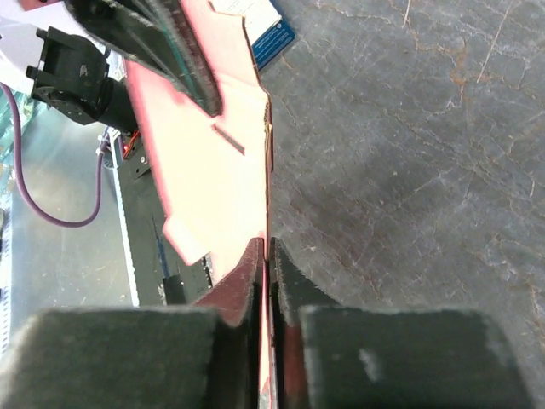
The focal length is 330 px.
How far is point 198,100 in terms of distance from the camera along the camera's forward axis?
0.457ft

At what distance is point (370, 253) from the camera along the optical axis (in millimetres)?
275

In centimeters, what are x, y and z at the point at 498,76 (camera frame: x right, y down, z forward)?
(17.3, -9.8, 25.0)

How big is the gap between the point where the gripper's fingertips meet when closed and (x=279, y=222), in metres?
0.181

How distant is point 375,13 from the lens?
319 millimetres

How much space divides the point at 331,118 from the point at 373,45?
7.8 cm

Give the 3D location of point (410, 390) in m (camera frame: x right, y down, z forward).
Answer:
(0.012, 0.016, 0.029)

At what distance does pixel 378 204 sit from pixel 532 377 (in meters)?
0.149

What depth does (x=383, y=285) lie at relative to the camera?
264mm

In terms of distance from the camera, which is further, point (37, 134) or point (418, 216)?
point (37, 134)

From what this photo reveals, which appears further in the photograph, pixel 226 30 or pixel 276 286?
pixel 226 30

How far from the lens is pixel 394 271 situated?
0.858ft

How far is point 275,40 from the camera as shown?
361 millimetres

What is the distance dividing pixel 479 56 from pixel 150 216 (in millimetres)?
393

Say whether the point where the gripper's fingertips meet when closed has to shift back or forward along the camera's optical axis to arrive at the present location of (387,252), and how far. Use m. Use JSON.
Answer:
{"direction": "forward", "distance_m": 0.118}

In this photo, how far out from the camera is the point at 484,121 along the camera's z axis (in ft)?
0.815

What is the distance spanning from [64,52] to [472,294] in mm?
464

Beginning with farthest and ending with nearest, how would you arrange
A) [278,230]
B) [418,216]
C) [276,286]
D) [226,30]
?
1. [278,230]
2. [418,216]
3. [226,30]
4. [276,286]

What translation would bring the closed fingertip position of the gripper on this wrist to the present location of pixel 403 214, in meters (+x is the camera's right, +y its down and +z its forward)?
(0.109, -0.011, 0.118)

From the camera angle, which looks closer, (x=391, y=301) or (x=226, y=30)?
(x=226, y=30)

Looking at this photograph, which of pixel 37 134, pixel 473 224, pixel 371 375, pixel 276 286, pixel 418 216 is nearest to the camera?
pixel 371 375

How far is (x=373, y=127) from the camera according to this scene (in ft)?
0.974

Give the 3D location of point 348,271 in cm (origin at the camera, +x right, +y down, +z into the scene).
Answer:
(6.6, 5.6, 28.2)

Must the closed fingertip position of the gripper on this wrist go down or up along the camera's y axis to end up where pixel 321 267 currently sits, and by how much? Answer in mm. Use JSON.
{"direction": "down", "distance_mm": 38}

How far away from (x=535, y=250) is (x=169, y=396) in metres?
0.262

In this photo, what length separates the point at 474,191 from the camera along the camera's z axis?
24.3 centimetres

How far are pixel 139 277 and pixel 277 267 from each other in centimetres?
36.7
